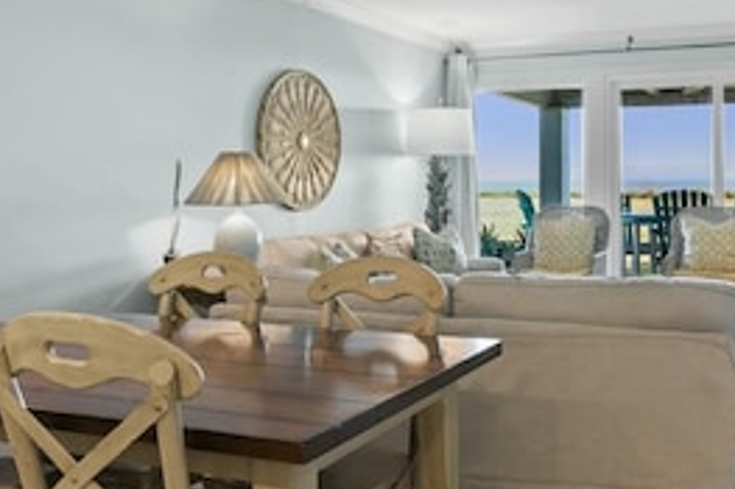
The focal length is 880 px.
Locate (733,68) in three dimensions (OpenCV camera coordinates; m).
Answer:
(2.89, -1.39, 6.54)

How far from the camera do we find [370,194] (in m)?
6.40

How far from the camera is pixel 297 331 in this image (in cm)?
262

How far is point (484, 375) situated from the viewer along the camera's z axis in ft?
9.42

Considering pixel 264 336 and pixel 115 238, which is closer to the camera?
pixel 264 336

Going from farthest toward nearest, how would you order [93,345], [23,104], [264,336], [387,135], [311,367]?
[387,135] → [23,104] → [264,336] → [311,367] → [93,345]

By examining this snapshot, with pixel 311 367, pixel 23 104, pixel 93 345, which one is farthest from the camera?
pixel 23 104

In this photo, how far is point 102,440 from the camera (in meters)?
1.81

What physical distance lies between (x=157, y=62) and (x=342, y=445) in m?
3.21

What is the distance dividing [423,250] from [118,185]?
2200mm

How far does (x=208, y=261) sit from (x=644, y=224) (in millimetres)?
5084

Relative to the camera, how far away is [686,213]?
6286 mm

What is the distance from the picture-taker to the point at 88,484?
1715 millimetres

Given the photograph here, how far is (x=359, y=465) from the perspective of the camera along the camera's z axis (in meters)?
2.36

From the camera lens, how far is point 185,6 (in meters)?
4.62

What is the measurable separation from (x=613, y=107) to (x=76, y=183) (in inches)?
181

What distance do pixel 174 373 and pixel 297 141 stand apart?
4.00 metres

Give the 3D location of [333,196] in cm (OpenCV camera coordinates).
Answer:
(-20, -33, 591)

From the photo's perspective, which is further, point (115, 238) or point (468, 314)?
point (115, 238)

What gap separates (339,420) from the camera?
1.68 metres

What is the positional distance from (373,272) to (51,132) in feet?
6.57

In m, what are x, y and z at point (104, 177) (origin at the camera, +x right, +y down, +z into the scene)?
(-1.18, -0.32, 4.20)

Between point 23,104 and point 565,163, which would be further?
point 565,163
